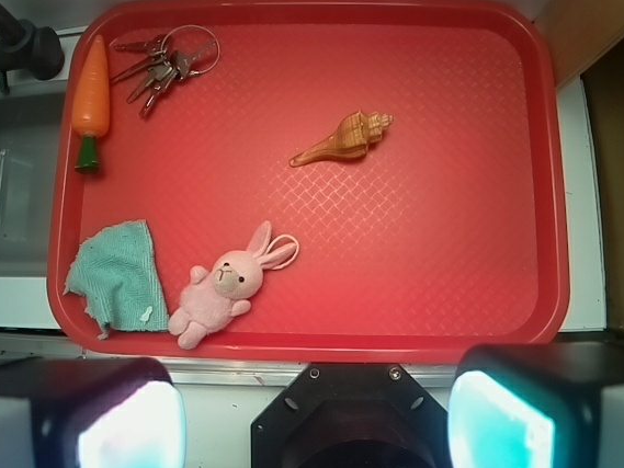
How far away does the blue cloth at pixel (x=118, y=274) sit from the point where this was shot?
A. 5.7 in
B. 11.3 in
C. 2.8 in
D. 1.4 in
B.
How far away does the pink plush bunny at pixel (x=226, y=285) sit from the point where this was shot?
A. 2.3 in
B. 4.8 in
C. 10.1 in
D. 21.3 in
C.
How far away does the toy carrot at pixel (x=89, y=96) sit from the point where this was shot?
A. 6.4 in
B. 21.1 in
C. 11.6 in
C.
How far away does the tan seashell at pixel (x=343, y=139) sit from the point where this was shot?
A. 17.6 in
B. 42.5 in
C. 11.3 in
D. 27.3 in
C.
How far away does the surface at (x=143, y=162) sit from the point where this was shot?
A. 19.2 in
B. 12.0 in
B.
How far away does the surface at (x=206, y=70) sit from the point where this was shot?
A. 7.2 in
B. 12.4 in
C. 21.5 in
B.
